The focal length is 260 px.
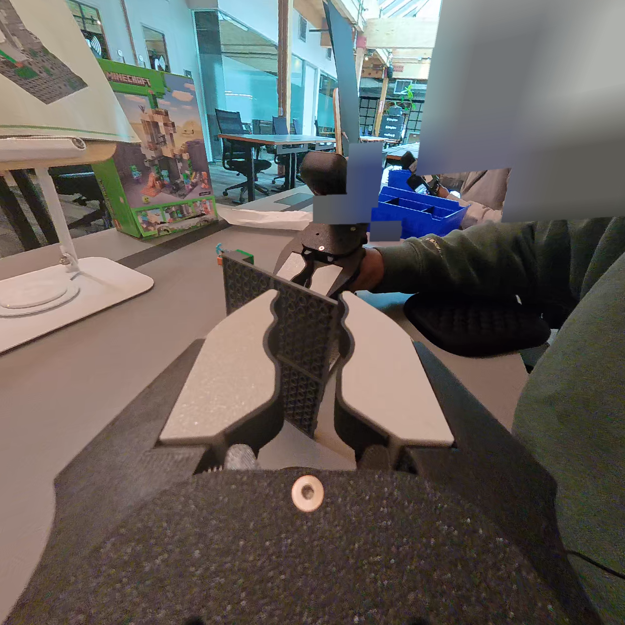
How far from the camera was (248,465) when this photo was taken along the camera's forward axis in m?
0.06

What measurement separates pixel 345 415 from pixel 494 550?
37 mm

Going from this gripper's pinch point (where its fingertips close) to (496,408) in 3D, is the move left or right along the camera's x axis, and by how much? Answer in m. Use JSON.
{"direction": "right", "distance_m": 0.179}

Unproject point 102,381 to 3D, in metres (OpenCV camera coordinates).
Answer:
(-0.196, 0.064, 0.244)

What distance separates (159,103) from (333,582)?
66.2 cm

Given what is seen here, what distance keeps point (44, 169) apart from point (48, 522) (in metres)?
0.37

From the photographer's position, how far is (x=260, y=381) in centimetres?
7.6

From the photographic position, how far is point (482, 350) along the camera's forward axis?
12.15 inches

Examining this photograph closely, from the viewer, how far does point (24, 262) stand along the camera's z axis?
1.346ft

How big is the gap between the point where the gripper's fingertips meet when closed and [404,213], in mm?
596

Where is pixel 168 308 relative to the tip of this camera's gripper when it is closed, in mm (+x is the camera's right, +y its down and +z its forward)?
(-187, 3, 200)

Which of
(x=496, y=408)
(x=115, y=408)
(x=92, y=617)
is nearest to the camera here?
(x=92, y=617)

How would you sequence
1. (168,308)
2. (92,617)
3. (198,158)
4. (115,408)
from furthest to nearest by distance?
1. (198,158)
2. (168,308)
3. (115,408)
4. (92,617)

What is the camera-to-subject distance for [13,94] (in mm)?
263

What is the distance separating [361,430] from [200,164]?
2.164 ft

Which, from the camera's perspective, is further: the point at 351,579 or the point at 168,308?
the point at 168,308

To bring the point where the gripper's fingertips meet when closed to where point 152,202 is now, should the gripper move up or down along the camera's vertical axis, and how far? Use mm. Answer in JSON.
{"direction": "up", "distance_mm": 204}

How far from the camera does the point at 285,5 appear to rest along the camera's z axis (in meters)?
4.04

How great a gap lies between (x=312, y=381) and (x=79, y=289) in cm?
36.6

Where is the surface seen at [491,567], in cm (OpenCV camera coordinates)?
(2.8, 4.0, 4.1)

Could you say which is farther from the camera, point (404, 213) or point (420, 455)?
point (404, 213)

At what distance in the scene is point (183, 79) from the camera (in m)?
0.49

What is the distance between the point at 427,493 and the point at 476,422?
2.7 cm

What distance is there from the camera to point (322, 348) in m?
0.16

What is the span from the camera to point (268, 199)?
1.04 metres

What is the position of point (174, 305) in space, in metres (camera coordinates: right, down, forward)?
(-0.184, -0.009, 0.348)

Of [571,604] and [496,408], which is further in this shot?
[496,408]
